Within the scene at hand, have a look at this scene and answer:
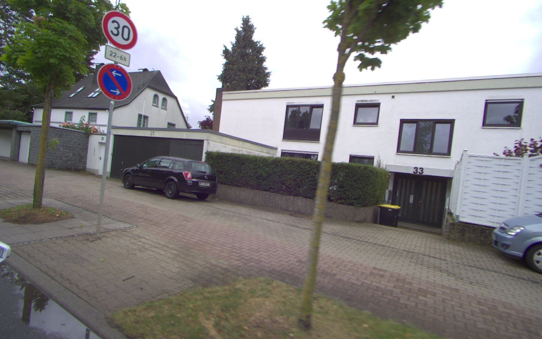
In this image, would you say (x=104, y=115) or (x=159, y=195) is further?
(x=104, y=115)

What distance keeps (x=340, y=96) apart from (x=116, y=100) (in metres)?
4.12

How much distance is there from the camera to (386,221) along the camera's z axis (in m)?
10.3

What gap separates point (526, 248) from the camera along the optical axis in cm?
561

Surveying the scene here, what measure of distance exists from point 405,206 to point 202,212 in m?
10.6

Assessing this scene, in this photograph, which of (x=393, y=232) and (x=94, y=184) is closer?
(x=393, y=232)

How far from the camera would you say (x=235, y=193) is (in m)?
11.7

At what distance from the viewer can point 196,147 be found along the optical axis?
43.0ft

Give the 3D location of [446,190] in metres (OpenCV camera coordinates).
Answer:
(8.18, 0.60, 13.09)

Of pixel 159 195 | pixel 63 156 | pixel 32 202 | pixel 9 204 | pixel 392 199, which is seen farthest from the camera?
pixel 63 156

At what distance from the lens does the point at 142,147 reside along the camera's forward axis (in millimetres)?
15334

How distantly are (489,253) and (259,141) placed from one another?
13.9 metres

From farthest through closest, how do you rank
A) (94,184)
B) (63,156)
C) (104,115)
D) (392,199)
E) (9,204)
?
1. (104,115)
2. (63,156)
3. (392,199)
4. (94,184)
5. (9,204)

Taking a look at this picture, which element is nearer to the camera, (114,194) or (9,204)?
(9,204)

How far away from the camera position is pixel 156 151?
14.6 metres

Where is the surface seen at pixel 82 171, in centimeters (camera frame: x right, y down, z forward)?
(-1216, -35, 1784)

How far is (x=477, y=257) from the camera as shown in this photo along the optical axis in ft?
20.3

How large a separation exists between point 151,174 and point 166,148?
3976 mm

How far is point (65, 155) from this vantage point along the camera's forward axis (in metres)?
16.9

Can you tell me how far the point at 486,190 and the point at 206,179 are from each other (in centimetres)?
860

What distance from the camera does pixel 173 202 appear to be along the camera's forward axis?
9.19 m

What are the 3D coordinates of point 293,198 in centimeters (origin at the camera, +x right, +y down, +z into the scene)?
(78, 75, 1028)

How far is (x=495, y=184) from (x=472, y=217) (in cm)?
102
